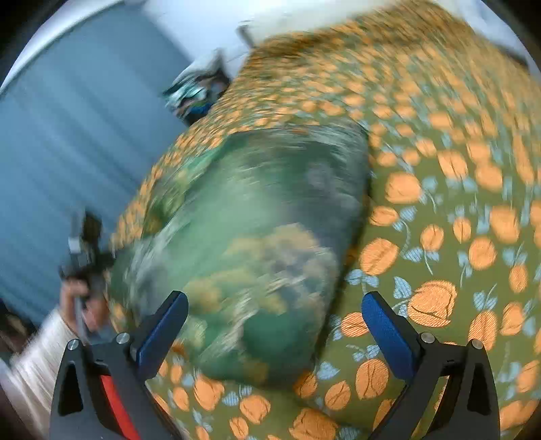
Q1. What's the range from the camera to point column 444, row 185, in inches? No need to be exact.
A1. roughly 8in

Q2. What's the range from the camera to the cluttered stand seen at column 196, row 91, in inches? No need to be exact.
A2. roughly 62in

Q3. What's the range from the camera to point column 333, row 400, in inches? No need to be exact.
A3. roughly 6in

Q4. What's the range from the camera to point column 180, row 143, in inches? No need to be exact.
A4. roughly 38in

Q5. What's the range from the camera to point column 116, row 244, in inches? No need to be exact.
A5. roughly 29in

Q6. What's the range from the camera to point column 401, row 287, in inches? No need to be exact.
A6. roughly 7in

